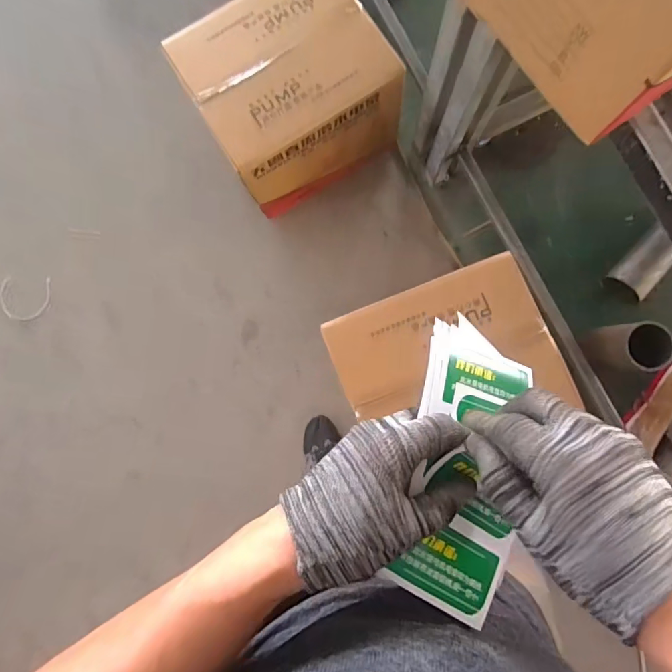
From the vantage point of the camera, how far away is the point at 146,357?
144.6 cm

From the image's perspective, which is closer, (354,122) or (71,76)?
(354,122)

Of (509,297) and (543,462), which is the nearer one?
(543,462)

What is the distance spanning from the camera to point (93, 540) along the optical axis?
1.340 m

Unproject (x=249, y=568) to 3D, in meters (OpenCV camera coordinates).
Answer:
(-0.050, 0.134, 0.290)

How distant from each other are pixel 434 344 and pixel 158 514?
1212 mm

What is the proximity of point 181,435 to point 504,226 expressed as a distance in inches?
40.78

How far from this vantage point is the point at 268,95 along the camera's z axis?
1.044 metres

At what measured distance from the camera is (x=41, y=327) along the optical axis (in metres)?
1.454

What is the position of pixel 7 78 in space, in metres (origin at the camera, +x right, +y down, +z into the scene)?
(-1.019, -0.803, 1.492)

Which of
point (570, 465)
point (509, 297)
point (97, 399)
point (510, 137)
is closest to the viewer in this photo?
point (570, 465)

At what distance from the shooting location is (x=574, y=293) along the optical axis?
137.0 centimetres

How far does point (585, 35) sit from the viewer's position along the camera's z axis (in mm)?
474

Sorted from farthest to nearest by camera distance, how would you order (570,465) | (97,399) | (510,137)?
(97,399), (510,137), (570,465)

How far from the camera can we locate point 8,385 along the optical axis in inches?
57.62

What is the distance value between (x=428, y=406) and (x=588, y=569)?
12.9cm

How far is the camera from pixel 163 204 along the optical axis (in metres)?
1.475

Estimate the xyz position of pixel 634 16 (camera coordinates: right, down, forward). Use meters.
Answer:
(0.275, -0.294, 0.414)

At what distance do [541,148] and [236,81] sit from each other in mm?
841

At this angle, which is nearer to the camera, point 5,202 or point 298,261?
point 298,261

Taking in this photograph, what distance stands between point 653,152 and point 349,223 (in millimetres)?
872

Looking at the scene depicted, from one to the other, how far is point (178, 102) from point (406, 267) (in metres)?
0.885

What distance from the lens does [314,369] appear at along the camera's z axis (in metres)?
1.357
